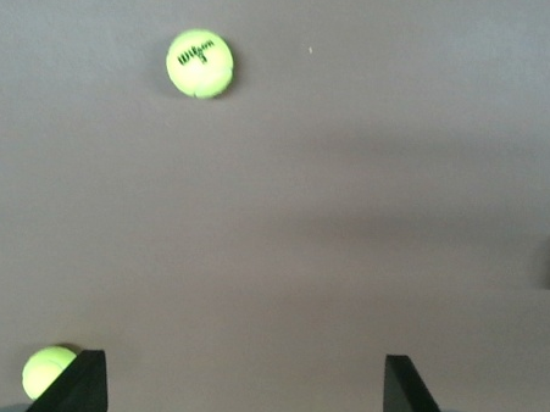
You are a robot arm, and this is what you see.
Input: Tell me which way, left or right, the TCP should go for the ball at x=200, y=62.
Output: left
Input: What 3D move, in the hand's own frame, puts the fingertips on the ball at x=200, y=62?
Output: 0.066 m left, 0.175 m up, 0.326 m forward
